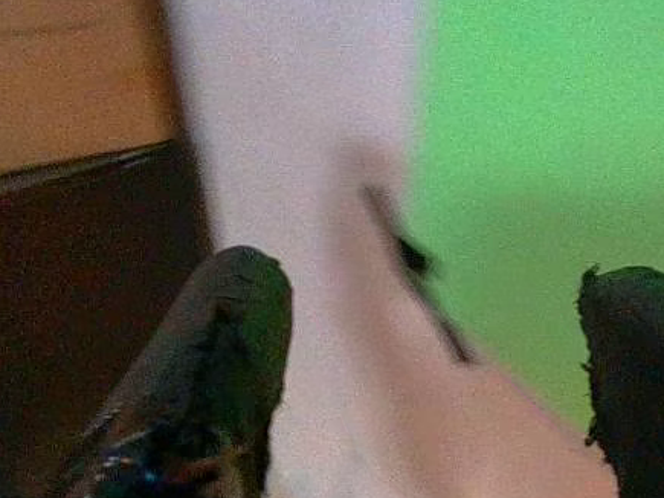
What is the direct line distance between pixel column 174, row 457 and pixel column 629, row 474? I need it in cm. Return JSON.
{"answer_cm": 5.6}
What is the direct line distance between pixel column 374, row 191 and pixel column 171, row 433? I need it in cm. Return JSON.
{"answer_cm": 34.8}
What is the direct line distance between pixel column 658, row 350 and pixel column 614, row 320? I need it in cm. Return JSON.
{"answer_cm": 1.2}
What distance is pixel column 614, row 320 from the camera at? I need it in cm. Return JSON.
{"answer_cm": 8.4}
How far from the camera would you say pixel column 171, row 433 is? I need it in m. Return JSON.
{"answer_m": 0.062}
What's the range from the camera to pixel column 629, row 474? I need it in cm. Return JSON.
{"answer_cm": 7.7}
